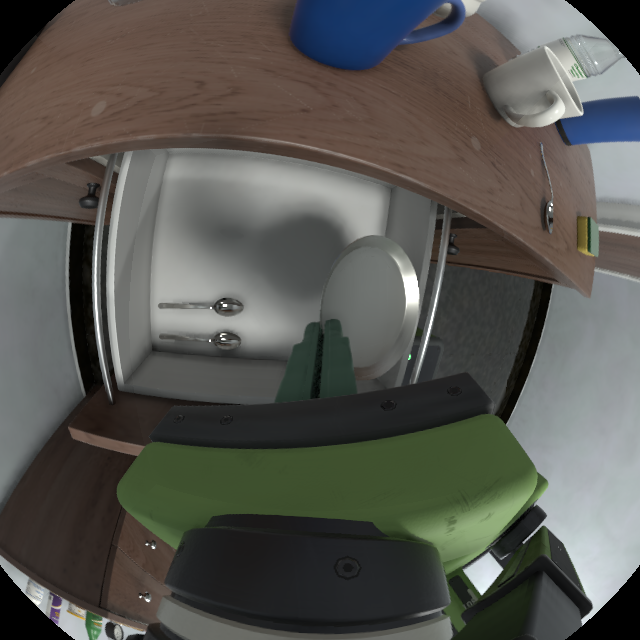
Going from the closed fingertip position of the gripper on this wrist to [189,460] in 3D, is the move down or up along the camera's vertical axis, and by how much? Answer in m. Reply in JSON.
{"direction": "down", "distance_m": 0.027}

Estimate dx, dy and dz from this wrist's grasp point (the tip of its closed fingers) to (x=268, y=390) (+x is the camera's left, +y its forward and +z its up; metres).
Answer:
(0.071, 0.115, -0.079)

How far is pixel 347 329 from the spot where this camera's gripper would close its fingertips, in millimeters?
29

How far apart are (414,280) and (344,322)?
98mm

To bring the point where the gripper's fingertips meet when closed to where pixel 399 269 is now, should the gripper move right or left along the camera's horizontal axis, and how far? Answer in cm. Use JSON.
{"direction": "right", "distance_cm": 7.7}

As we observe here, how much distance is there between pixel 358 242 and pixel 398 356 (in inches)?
4.95

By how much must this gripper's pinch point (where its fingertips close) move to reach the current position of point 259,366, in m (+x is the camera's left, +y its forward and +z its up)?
(0.098, 0.178, -0.060)

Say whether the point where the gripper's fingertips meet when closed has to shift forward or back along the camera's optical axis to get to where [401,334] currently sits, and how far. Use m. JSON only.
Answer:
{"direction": "forward", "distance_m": 0.067}

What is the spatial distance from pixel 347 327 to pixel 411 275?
0.311 ft

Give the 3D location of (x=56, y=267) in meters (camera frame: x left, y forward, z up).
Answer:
(0.988, 0.506, 0.197)

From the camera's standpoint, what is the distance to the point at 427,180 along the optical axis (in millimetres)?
147

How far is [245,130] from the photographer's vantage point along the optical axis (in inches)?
4.31

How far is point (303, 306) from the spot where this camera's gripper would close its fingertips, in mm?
202

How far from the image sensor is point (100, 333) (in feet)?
0.59

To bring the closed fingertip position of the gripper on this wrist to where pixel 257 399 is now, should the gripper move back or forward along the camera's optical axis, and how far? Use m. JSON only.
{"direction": "forward", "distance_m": 0.096}

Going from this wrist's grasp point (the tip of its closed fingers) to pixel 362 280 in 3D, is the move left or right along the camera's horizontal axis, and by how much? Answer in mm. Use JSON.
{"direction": "right", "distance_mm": 33}

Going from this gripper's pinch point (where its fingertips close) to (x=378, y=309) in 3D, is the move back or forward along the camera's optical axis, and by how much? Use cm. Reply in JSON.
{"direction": "forward", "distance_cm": 4.2}

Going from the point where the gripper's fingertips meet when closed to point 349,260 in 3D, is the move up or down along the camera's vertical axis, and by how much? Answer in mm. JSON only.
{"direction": "up", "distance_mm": 61}

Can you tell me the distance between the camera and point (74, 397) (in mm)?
628

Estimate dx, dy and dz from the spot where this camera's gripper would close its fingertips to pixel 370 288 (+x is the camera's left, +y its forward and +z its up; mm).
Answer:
(-42, 31, 40)
